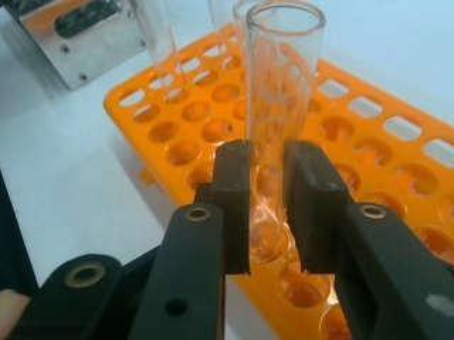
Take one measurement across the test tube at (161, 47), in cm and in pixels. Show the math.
Actual span ≈ 1.3 cm
Opposite edges: (150, 52), (174, 43)
Span in pixels = √((174 - 150)² + (52 - 43)²) = 26 px
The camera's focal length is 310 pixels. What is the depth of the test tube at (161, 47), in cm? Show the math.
Depth = focal length · actual span / span in pixels = 310 · 1.3 / 26 = 15.5 cm
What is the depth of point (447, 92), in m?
0.22
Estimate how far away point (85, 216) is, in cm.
21.1
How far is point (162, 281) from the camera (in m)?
0.05
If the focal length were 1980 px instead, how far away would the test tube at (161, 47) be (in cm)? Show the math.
Depth = focal length · actual span / span in pixels = 1980 · 1.3 / 26 = 99.0 cm
